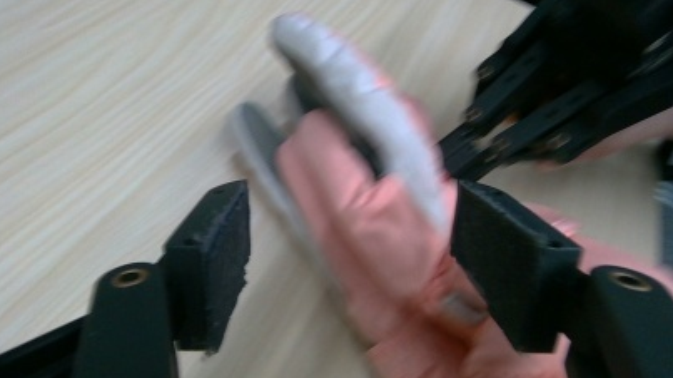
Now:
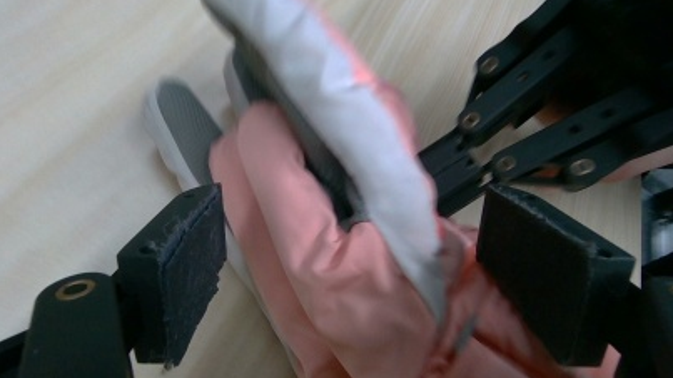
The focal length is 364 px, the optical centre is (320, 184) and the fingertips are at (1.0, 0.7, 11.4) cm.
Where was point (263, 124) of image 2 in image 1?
[315, 123]
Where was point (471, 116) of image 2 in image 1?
[475, 111]
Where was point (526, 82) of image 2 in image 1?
[514, 82]
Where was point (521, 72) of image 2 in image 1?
[510, 75]
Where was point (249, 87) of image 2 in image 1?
[304, 103]
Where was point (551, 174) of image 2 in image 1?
[539, 151]
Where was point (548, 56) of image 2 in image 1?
[529, 61]
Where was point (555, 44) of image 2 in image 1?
[534, 51]
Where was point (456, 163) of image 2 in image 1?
[462, 147]
